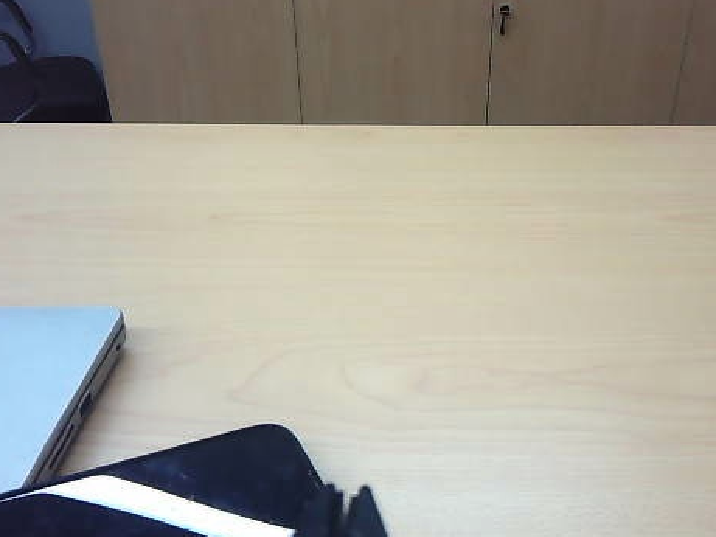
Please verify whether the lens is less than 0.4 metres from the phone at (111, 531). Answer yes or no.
Yes.
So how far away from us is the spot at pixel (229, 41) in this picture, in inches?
73.7 inches.
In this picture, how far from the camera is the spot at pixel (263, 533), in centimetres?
26.4 centimetres.
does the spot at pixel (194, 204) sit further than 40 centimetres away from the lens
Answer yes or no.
Yes.
